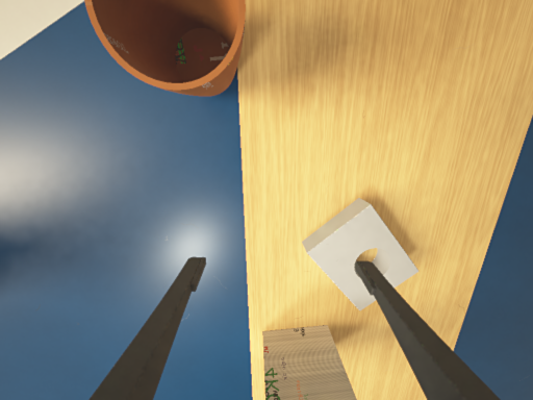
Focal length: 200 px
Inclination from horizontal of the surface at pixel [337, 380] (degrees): 90
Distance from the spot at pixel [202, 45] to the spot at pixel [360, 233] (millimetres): 195
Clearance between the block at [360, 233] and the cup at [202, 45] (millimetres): 140
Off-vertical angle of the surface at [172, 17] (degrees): 9
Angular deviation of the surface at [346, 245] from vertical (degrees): 90
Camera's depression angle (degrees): 73
